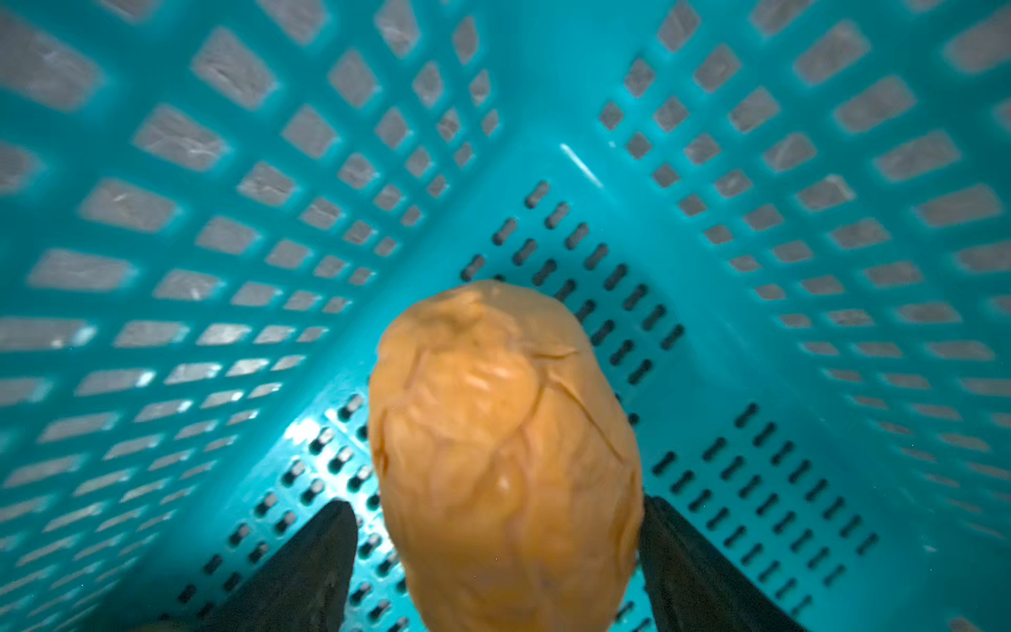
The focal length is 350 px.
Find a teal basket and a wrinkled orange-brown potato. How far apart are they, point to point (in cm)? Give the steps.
Teal basket: at (812, 220), depth ≈ 8.5 cm
Wrinkled orange-brown potato: at (507, 453), depth ≈ 7.2 cm
Difference in the image plane ≈ 8.8 cm
Depth difference = 8.5 − 7.2 = 1.3 cm
Distance = √(difference in the image plane² + depth difference²) = √(8.8² + 1.3²) = 8.9 cm
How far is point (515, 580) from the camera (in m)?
0.07
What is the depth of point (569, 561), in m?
0.07
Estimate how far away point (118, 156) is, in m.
0.05
